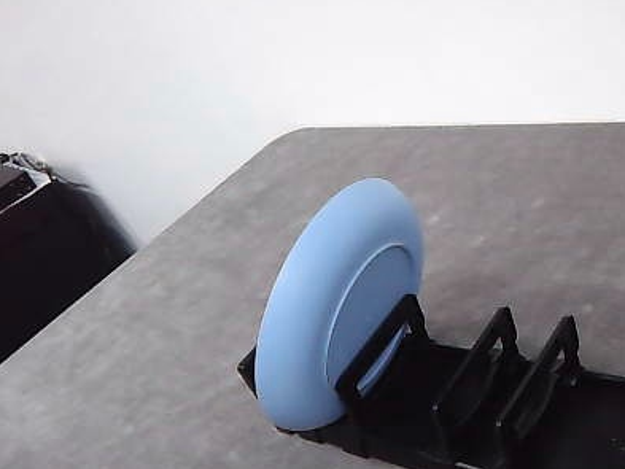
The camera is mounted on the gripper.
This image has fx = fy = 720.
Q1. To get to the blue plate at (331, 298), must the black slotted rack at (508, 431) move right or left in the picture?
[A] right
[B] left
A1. B

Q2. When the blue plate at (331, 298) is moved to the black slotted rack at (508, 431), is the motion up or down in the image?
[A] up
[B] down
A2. B

